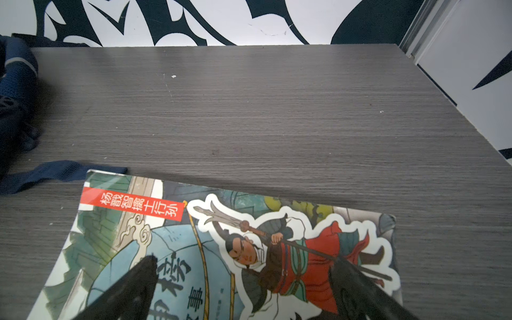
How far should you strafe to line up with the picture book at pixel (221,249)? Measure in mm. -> Approximately 15 mm to the left.
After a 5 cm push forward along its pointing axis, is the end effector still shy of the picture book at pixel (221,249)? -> No.
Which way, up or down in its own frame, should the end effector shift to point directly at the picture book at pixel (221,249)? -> Move down.
